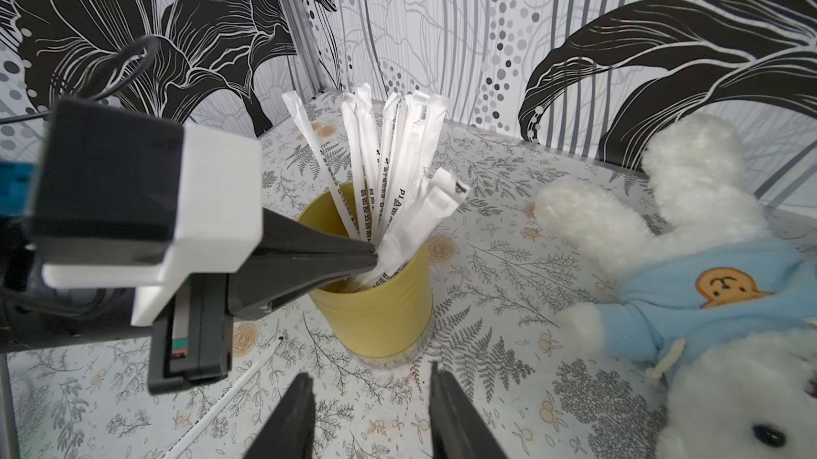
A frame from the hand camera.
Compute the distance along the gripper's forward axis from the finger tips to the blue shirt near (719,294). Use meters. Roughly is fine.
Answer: Around 0.12 meters forward.
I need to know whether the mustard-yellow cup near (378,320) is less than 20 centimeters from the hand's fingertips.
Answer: yes
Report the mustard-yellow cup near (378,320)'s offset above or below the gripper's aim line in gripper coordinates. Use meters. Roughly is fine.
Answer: Go 0.10 meters down.
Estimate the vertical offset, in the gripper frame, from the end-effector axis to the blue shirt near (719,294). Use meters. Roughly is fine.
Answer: Go 0.07 meters down.
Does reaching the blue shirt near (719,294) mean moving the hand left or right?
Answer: Looks like right.
